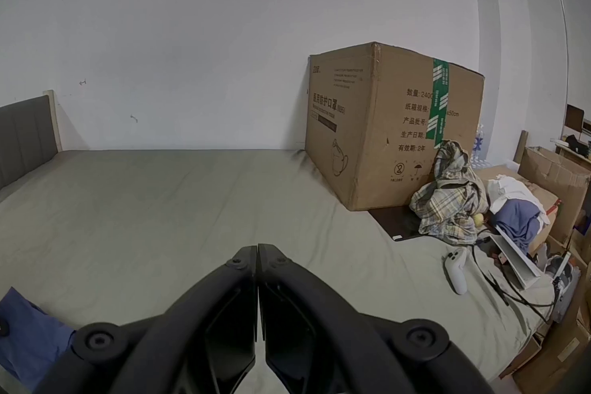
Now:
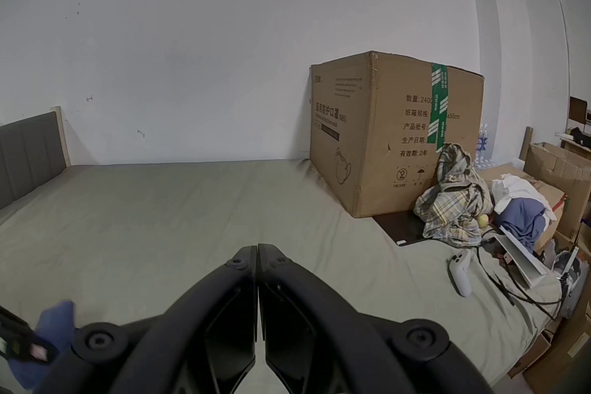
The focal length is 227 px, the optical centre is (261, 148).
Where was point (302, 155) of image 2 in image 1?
[297, 146]
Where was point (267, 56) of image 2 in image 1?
[265, 44]
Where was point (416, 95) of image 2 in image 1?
[417, 89]
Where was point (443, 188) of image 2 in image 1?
[439, 184]
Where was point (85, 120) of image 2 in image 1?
[78, 105]
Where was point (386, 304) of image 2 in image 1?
[382, 300]
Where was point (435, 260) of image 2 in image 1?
[431, 257]
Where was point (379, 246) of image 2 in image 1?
[375, 241]
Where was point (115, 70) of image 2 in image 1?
[110, 55]
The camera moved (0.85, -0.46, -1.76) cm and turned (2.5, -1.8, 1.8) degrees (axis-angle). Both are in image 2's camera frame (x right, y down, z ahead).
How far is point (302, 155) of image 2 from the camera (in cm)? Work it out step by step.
Same point in image 1: (297, 146)
Lens distortion: small
Corrected for the turn = (297, 146) rotated by (-2.5, 1.8, -1.8) degrees = (304, 155)
Disparity in x = 304 - 302 = 2 px, too small to triangulate
Depth ~ 123.1 cm
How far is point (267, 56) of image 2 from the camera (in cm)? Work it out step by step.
Same point in image 1: (265, 44)
Lens distortion: too large to triangulate
Depth ~ 107.2 cm
